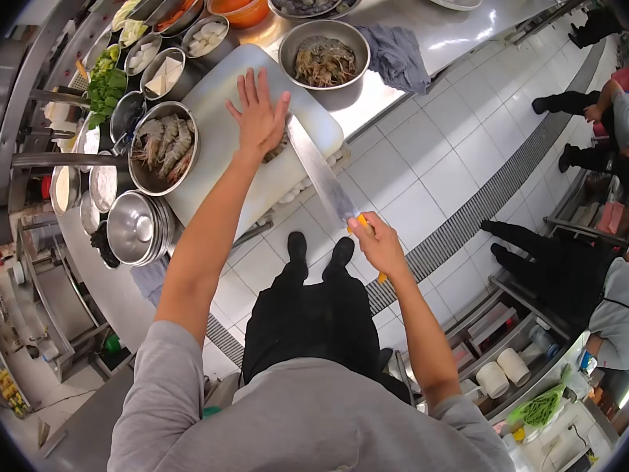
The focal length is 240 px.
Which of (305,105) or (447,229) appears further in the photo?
(447,229)

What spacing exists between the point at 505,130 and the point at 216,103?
160.0 cm

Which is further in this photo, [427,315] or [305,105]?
[305,105]

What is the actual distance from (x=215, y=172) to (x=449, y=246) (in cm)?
130.9

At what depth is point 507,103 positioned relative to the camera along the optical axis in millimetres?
1014

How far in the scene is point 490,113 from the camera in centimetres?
104.9

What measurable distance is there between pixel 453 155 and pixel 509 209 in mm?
524

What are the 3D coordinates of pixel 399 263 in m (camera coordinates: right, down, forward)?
(0.150, 0.049, 0.408)

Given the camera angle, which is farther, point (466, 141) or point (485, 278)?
point (485, 278)

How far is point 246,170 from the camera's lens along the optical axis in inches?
14.65

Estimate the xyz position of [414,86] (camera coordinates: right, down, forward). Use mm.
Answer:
(208, -312, 404)

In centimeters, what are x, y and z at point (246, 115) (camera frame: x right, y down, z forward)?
(-12.9, -22.6, 40.2)

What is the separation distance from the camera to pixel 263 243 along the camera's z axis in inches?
52.82

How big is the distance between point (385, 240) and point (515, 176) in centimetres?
141.1

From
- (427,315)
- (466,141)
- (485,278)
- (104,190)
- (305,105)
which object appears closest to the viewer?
(427,315)

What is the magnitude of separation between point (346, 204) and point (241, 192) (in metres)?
0.20

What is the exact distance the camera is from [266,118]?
0.39 metres

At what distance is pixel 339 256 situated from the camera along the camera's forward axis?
131.5cm

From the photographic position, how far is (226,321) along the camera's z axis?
1495mm

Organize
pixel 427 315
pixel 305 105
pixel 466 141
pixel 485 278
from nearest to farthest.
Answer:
pixel 427 315 → pixel 305 105 → pixel 466 141 → pixel 485 278

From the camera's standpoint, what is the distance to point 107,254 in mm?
453

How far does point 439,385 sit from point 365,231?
1.024ft

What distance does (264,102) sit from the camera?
0.38 meters
